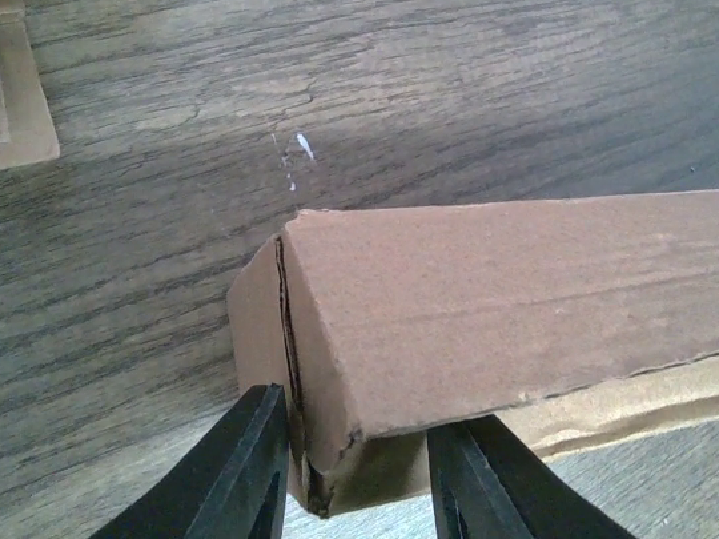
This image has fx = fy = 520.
To face the box at 597,320 head-on, the hand should translate 1.7 inches to the right and 0.7 inches up.
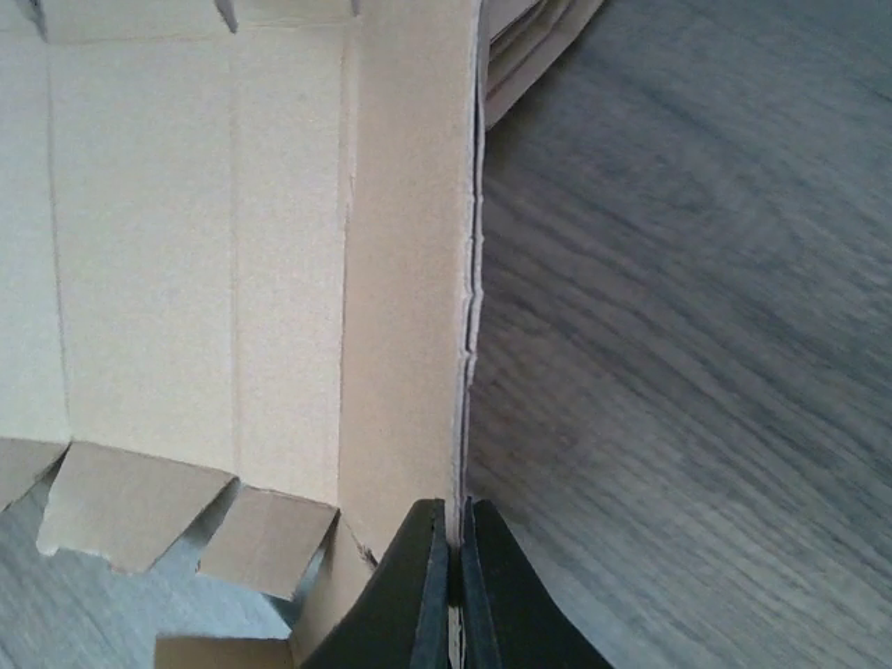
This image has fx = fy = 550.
To face the box at 240,184 head-on, the hand should translate 3.2 inches to the left and 1.4 inches up.
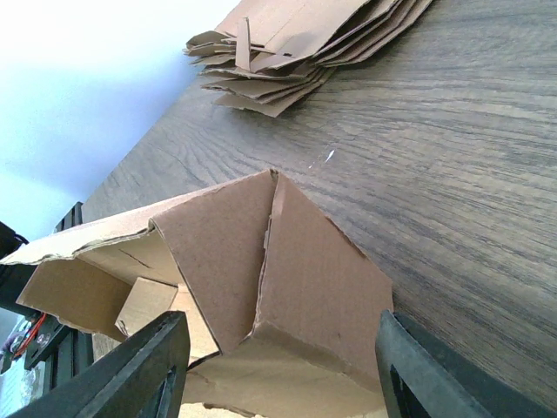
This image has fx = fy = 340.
To face the paper box at 287,300 head-on, the hand should translate 0.1 inches to the right and 0.4 inches up.
